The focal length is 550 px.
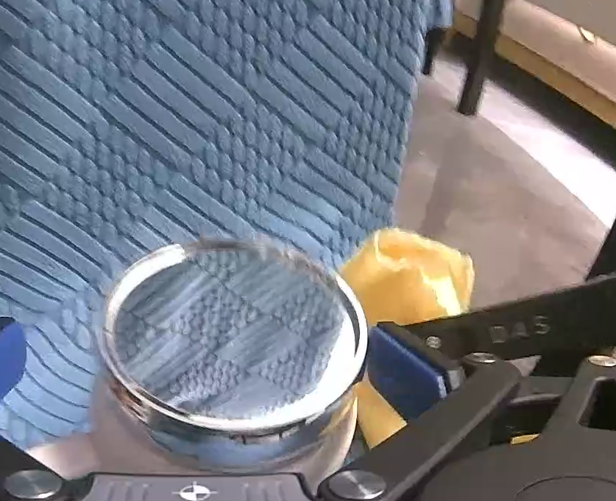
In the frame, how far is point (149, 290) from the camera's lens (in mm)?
153

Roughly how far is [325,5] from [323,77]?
4.4 cm

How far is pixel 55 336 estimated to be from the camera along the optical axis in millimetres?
277

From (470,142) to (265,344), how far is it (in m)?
1.502

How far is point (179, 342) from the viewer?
14.4 centimetres

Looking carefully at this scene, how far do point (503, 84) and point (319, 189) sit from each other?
5.798 ft

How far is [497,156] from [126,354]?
4.961 ft

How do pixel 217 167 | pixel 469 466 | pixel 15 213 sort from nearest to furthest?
1. pixel 469 466
2. pixel 15 213
3. pixel 217 167

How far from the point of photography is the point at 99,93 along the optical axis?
0.264 m

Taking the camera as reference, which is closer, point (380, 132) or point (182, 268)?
point (182, 268)

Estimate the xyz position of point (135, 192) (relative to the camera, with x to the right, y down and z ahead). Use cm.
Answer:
(-9.6, -3.2, 29.7)

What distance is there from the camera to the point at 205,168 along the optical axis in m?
0.312

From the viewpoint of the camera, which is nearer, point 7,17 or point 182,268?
point 182,268

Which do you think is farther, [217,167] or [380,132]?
[380,132]

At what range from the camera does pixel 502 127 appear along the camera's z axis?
1.637 m

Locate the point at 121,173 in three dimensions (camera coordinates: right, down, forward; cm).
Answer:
(-10.2, -4.2, 28.9)

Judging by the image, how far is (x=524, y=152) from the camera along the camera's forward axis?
1548 millimetres

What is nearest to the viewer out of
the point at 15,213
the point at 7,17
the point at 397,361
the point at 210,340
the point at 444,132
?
the point at 397,361

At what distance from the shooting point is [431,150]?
1.462m

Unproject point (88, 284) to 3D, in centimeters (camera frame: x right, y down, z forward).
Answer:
(-12.3, 2.1, 29.5)

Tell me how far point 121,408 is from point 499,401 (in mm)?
93

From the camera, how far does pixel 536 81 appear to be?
1867 mm
